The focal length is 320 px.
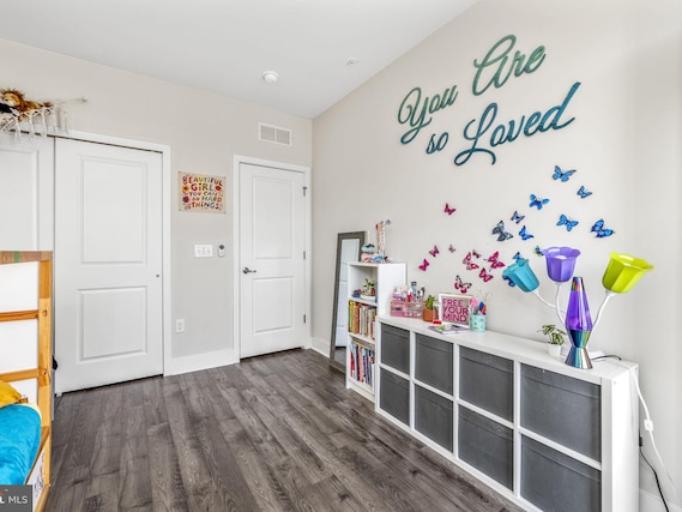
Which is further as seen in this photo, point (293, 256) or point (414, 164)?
point (293, 256)

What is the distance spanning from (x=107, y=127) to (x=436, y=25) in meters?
2.63

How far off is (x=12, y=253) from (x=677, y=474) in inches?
112

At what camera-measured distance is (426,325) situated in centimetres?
198

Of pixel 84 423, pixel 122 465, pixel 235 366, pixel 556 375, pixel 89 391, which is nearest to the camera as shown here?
pixel 556 375

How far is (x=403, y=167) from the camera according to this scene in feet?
8.11

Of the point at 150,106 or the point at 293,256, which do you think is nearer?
the point at 150,106

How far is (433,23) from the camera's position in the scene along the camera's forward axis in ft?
7.00

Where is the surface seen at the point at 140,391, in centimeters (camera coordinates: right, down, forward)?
(-159, 107, 249)

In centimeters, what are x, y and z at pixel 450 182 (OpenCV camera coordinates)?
(71, -48, 211)

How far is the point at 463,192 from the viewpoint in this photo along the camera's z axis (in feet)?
6.67

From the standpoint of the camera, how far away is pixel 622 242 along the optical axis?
1.40 metres

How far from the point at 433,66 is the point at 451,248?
128 cm

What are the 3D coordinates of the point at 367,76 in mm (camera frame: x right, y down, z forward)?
(225, -1563, 2774)

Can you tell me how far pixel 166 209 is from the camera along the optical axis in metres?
2.78

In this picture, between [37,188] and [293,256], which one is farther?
[293,256]

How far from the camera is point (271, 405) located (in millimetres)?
2273

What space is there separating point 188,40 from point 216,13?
1.28ft

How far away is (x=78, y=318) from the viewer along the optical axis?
8.11 ft

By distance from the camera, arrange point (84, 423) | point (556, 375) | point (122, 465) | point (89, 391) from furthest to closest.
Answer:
point (89, 391), point (84, 423), point (122, 465), point (556, 375)

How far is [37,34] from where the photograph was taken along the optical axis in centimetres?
217

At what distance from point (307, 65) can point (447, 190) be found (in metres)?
1.55

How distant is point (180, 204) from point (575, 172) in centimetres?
289
